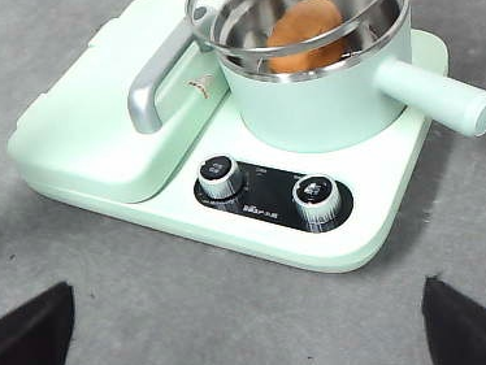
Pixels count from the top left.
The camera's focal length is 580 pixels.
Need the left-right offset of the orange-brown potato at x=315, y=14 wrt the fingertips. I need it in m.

About 0.053 meters right.

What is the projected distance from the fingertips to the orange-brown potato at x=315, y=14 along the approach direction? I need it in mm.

Roughly 356 millimeters ahead of the tips.

